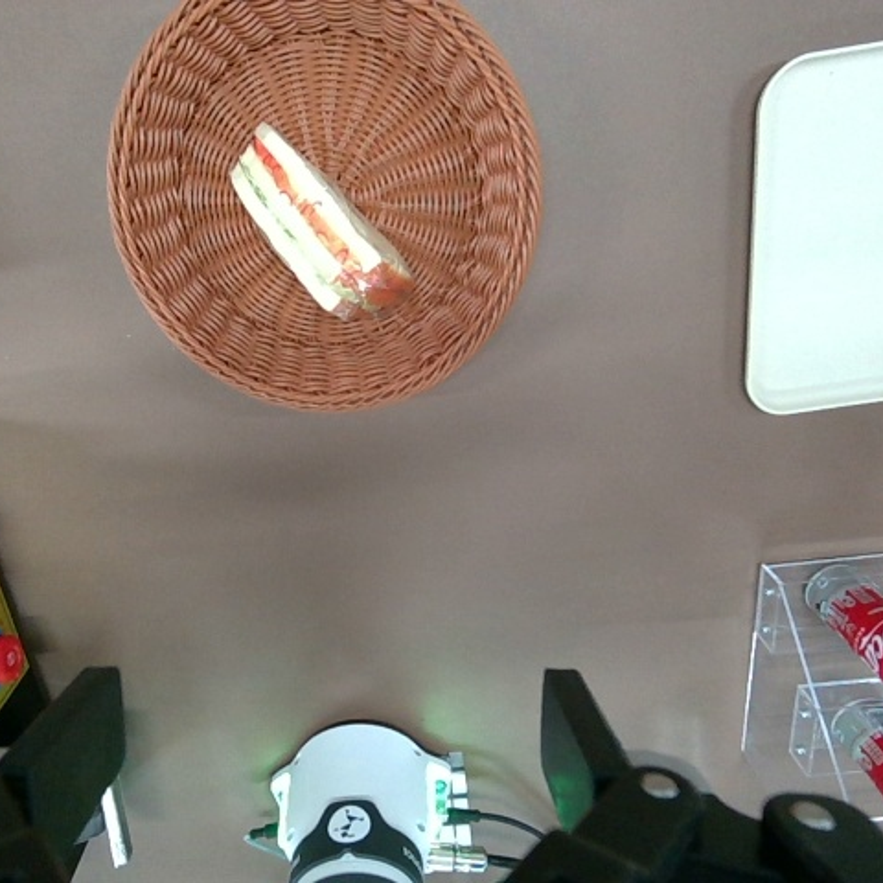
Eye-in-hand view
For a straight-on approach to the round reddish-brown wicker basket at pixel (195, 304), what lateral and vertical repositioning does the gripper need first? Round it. left 13 cm / up 10 cm
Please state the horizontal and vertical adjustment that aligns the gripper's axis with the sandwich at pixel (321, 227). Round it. left 3 cm / up 14 cm
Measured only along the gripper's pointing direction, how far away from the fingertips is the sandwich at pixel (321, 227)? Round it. 31 cm
